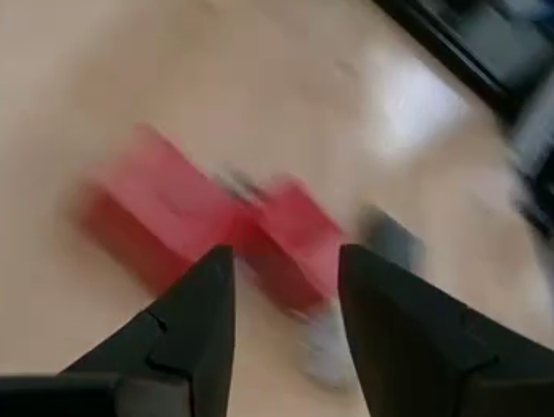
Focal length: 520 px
L/R offset to the red block at [160, 214] from the tips? In centimetres, please. Reply in plain English.
The sideways correction needed to align the end effector with the red block at [160, 214] is 3.9 centimetres left.
Along the gripper's pointing direction, how far is the fingertip plane from the red block at [160, 214]? In centimetres, please. Reply in plain English.
Counting only the direction the gripper points, the red block at [160, 214] is ahead of the jaw tips by 8.0 centimetres.
